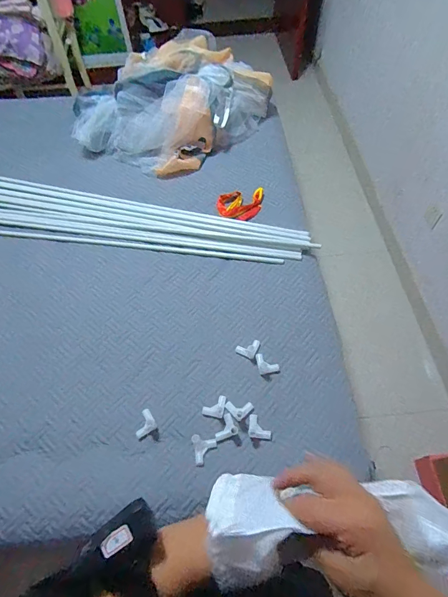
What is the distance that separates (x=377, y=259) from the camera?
1760 millimetres

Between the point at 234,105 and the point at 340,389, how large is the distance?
113.7 cm

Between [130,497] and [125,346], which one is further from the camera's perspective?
[125,346]

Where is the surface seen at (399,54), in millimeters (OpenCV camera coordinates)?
(873, -1215, 1752)

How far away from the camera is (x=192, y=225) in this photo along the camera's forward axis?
125.6cm

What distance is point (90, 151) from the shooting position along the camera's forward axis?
146.7 cm

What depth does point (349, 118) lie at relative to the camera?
7.043 feet

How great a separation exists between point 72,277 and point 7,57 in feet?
5.817

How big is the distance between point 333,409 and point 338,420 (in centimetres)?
2.9

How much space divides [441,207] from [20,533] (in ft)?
5.674

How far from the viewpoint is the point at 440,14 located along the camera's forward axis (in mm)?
1489

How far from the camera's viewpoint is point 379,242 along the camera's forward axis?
179.2 cm

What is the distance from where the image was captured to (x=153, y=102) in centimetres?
131.9

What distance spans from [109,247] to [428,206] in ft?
4.302

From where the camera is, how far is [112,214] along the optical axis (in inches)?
51.20

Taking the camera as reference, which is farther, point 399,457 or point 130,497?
point 399,457

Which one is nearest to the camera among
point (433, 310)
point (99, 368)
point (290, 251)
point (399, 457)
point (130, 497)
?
point (130, 497)

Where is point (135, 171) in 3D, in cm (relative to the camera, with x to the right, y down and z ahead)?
(-35.5, -51.4, 141.9)

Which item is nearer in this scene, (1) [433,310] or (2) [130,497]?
(2) [130,497]

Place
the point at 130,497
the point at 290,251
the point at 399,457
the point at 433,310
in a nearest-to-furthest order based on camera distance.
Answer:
1. the point at 130,497
2. the point at 290,251
3. the point at 399,457
4. the point at 433,310

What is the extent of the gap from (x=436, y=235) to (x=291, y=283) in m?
0.773

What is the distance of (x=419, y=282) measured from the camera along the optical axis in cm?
153.9

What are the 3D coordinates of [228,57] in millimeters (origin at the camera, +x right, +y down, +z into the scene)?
(17, -1035, 1512)
